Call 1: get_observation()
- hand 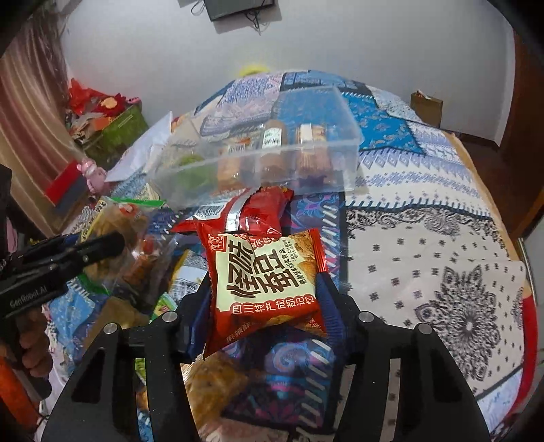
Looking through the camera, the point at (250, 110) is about 41.9 centimeters away.
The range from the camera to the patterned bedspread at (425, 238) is 14.9 centimeters.
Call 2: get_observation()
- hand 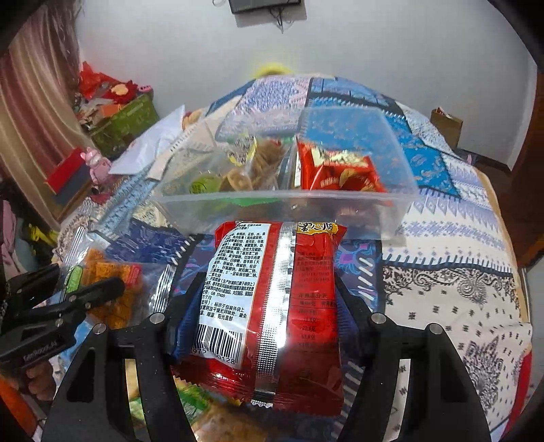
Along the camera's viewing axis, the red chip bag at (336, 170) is 16.9 centimeters out.
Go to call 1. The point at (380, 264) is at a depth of 15.0 centimeters.
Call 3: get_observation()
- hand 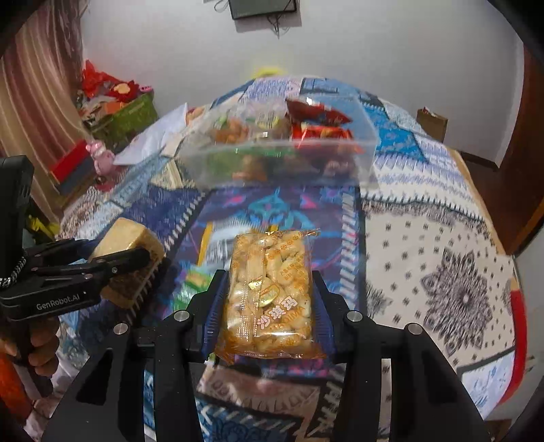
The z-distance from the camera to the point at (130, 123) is 118.5 centimeters.
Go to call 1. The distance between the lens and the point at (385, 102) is 37.4 centimeters.
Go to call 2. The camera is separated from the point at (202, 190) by 23.3 centimeters.
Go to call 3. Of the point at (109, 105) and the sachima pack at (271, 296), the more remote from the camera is the point at (109, 105).
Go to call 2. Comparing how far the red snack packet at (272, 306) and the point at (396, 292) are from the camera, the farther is the point at (396, 292).
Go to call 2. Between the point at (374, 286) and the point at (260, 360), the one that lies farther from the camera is the point at (374, 286).
